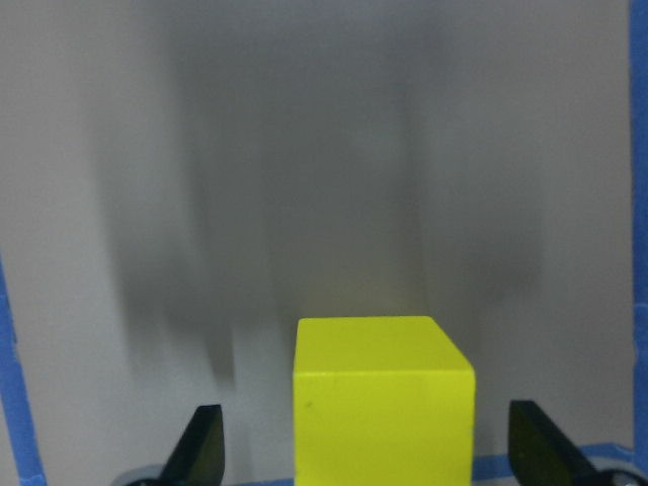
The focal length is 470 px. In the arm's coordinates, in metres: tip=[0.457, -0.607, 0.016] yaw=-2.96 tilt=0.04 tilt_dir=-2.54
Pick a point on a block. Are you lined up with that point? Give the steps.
Block: pixel (383, 391)
Spot straight below the gripper: (363, 413)
Error right in the picture ≈ 0.002 m
Error up in the picture ≈ 0.020 m
Picture right, in the arm's axes = (cos(yaw), sin(yaw)) = (cos(-2.96), sin(-2.96)) = (-0.984, -0.181)
Picture up, in the arm's axes = (-sin(yaw), cos(yaw)) = (0.181, -0.984)
Move = error right * picture right + error up * picture up = 0.002 * (-0.984, -0.181) + 0.020 * (0.181, -0.984) = (0.002, -0.020) m
Target = tip + move = (0.457, -0.607) + (0.002, -0.020) = (0.459, -0.627) m
Distance to move = sqrt(0.002^2 + (-0.020)^2) = 0.02010 m
Lined up (within 0.02 m)? 0.02010 >= 0.02, so no
